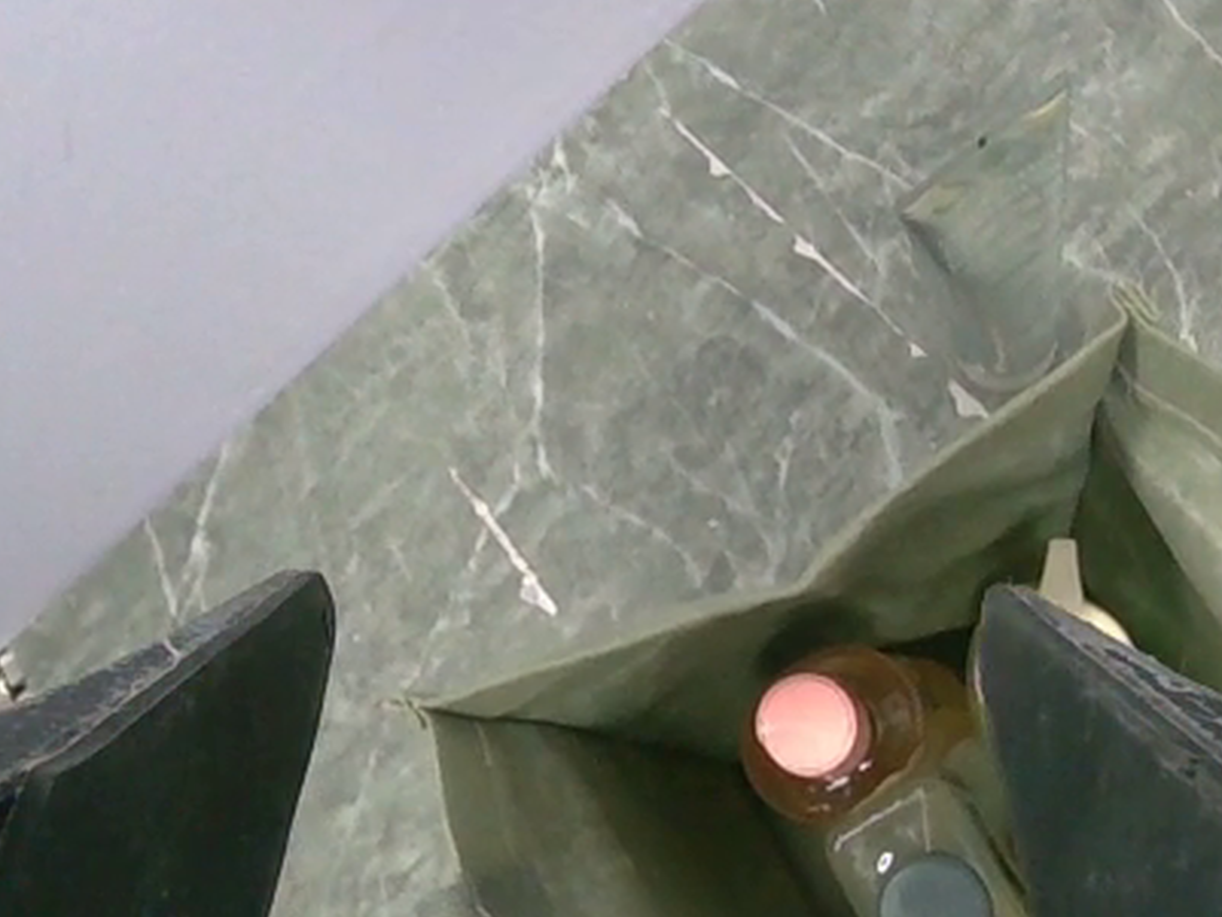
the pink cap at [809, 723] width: 0.032 m
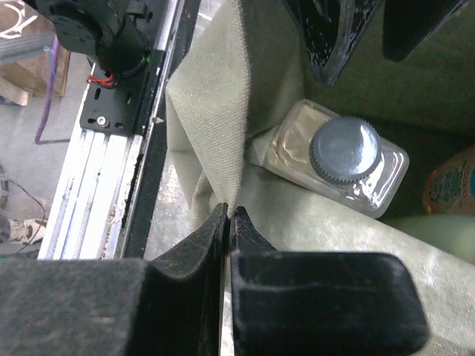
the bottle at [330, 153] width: 0.045 m
